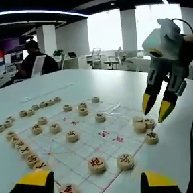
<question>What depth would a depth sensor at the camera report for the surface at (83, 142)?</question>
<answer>10 in</answer>
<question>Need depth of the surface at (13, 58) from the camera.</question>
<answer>112 in</answer>
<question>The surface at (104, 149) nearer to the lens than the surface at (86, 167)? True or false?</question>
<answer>False</answer>
